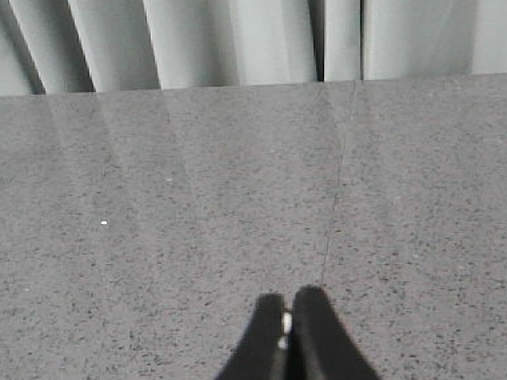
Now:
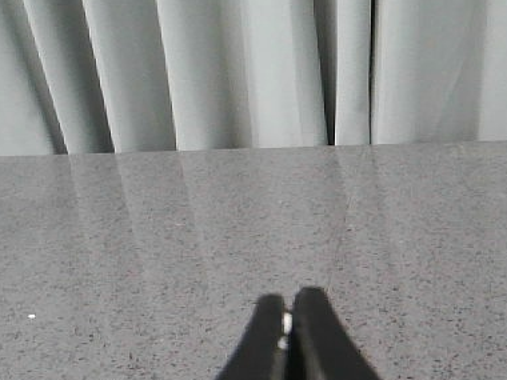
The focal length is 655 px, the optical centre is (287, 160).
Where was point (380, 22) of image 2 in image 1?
out of view
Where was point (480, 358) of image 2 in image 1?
[483, 332]
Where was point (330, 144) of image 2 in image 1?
[320, 80]
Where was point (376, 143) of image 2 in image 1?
[368, 78]
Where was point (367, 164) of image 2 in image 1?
[359, 104]
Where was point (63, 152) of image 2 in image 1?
[41, 92]
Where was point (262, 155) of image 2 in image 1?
[249, 94]
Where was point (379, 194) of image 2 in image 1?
[374, 140]
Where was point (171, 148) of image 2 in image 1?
[154, 85]
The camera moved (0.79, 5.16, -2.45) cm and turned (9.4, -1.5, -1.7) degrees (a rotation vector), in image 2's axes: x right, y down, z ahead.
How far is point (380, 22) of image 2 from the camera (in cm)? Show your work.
Same point in image 1: out of view, so can't triangulate
Estimated depth ≈ 70.5 cm
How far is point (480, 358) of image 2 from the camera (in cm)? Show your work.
Same point in image 1: (483, 332)
Lens distortion: small
With the camera's turn undone = (483, 332) rotated by (-9.4, 1.5, 1.7) degrees = (507, 462)
Parallax in y = 462 − 358 = 104 px
Pixels from centre = 462 − 160 = 302 px
Depth = (focal length × move down − pixels from centre × move ahead) / parallax = (655 × 5.16 − 302 × (-2.45)) / 104 = (3379.8 − (-739.9)) / 104 = 4119.7 / 104 = 39.6 cm
